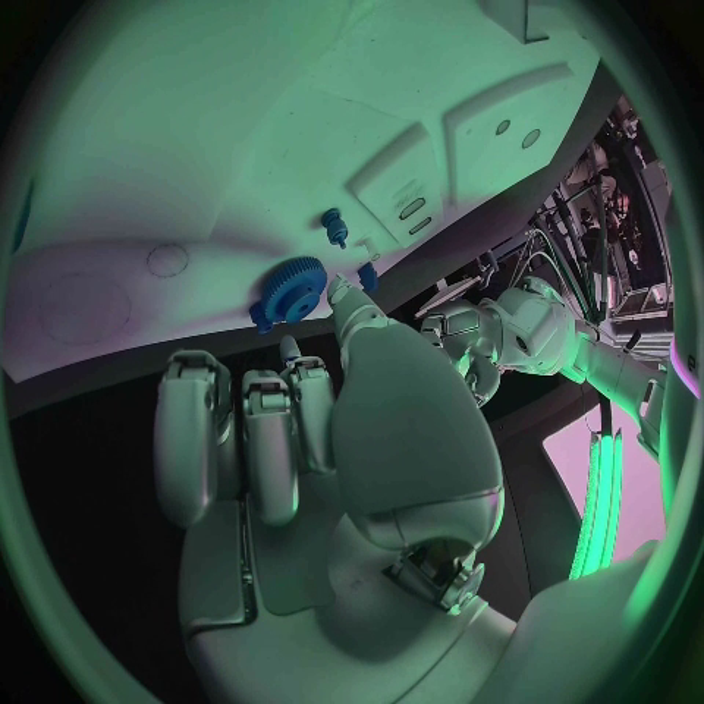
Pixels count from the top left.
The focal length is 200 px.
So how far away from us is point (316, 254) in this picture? It's 15.2 cm away.
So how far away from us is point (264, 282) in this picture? It's 14.8 cm away.
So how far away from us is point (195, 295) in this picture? It's 11.0 cm away.
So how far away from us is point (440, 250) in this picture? It's 29.3 cm away.
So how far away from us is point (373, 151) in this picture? It's 8.4 cm away.
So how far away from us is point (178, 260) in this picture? It's 7.8 cm away.
